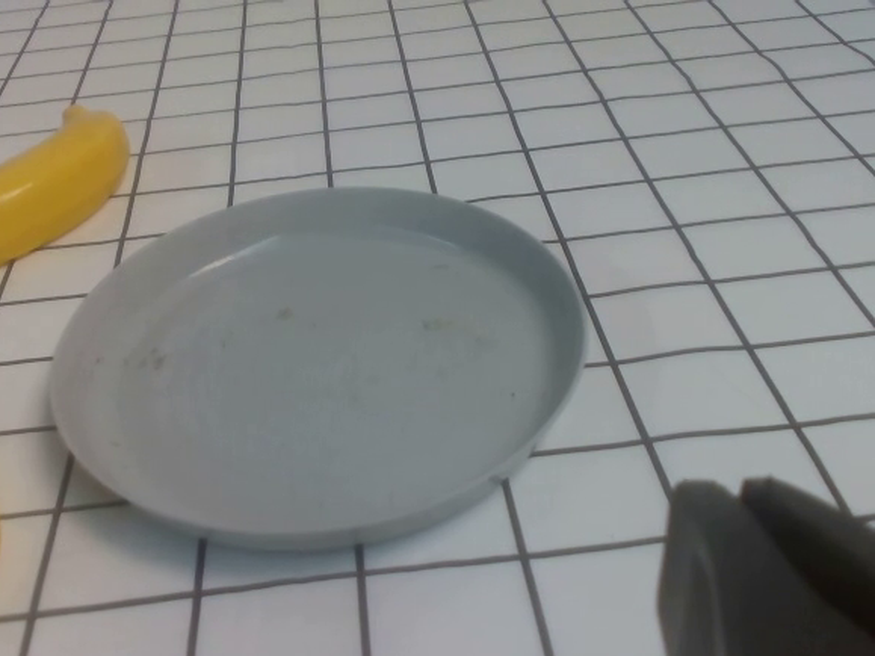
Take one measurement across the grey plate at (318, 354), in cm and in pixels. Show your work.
Real size ≈ 18.0 cm
Edge pixels: (52, 369), (579, 369)
Size in the image = 579 - 52 = 527 px
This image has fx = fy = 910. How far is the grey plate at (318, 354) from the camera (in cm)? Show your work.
Distance from the camera = focal length × real size / size in the image = 910 × 18.0 / 527 = 31.1 cm
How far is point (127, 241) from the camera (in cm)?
40.6
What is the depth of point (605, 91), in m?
0.477
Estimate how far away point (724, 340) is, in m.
0.330
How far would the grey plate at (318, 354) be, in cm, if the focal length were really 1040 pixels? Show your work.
Distance from the camera = focal length × real size / size in the image = 1040 × 18.0 / 527 = 35.5 cm
